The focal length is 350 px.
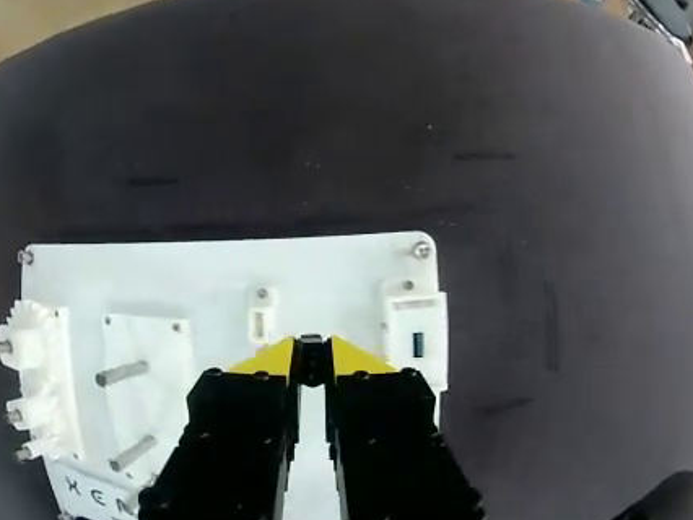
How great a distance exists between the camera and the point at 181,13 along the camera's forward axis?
0.674 feet

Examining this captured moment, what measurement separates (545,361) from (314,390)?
0.475 feet

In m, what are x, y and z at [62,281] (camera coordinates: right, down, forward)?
(-0.194, 0.023, 0.178)

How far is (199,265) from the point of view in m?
0.182

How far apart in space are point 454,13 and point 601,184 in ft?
0.570

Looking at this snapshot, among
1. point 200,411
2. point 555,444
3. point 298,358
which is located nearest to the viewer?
point 200,411

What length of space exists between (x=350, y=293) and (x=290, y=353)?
0.292ft

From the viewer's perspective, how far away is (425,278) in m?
0.182

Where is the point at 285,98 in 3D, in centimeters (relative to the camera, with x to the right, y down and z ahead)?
(-3.8, -10.3, 20.0)

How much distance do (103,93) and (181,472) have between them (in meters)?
0.274

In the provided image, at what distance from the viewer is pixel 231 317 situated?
0.592 ft

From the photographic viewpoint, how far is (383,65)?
20.3 cm

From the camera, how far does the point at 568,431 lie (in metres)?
0.185

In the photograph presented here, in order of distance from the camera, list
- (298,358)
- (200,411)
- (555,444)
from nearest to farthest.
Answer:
1. (200,411)
2. (298,358)
3. (555,444)

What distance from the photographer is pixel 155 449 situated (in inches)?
6.53

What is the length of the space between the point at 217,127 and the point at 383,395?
188 mm

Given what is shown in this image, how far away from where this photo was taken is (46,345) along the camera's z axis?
160 mm

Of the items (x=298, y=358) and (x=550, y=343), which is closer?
(x=298, y=358)

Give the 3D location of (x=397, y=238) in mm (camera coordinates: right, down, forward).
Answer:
(28, -12, 185)

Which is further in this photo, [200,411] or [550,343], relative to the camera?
[550,343]

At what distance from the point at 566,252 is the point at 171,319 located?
0.246m

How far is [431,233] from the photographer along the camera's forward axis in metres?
0.194

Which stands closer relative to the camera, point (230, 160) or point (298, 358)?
point (298, 358)
